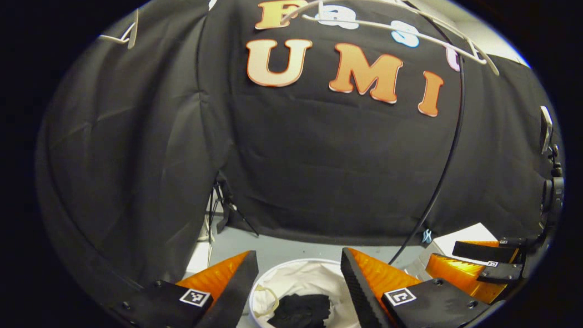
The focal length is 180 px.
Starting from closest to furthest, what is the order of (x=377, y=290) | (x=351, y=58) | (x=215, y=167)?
(x=377, y=290) < (x=351, y=58) < (x=215, y=167)

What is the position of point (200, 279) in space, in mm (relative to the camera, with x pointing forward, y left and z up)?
(86, 65, -89)

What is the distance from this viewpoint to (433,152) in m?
0.708

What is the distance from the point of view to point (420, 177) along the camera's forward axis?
767mm

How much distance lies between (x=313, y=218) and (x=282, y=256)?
0.305 metres

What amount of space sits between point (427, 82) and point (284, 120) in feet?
2.539

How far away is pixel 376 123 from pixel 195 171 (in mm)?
910

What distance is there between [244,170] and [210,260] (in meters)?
0.620

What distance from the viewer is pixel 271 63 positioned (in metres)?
0.703

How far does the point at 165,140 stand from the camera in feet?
2.111

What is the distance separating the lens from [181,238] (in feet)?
2.358

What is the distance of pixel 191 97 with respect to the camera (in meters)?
0.722

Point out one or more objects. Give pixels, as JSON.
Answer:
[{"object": "round white fabric hamper", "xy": [299, 276]}]

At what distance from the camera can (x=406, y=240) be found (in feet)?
1.635

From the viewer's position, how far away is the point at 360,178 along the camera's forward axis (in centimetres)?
82.2

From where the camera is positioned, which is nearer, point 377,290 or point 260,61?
point 377,290

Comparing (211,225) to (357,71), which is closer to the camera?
(357,71)

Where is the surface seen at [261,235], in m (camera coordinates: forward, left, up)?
(0.991, 0.189, -0.495)
